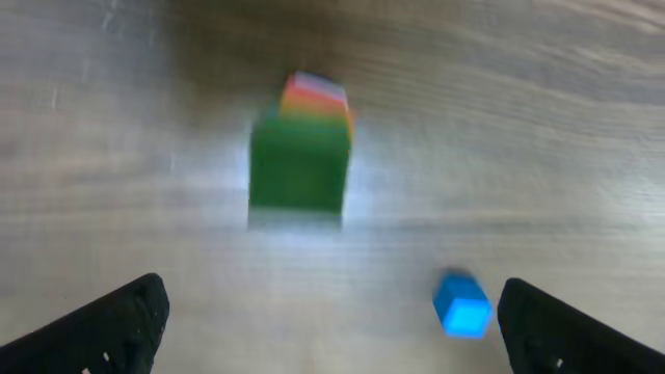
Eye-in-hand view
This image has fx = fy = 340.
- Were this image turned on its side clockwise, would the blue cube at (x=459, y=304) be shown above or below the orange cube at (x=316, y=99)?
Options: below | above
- below
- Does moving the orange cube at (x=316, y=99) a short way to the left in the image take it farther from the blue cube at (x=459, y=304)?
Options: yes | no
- yes
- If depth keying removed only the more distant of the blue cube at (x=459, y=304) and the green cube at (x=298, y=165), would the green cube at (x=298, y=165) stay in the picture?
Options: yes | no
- yes
